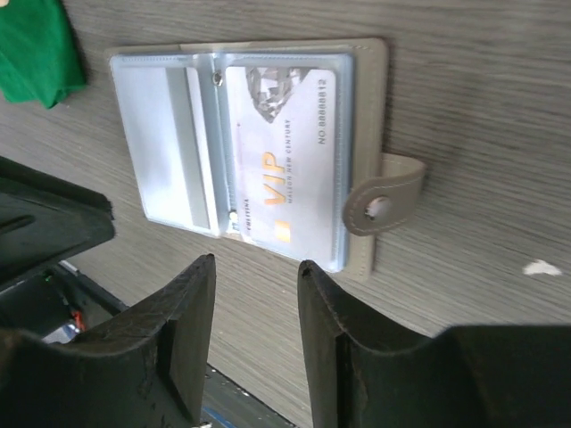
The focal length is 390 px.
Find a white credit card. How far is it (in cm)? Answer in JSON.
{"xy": [282, 97], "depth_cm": 15.6}
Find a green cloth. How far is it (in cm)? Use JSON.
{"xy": [19, 31], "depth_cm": 23.9}
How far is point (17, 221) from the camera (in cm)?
16.6
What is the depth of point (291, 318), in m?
0.230
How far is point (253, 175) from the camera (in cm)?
18.3
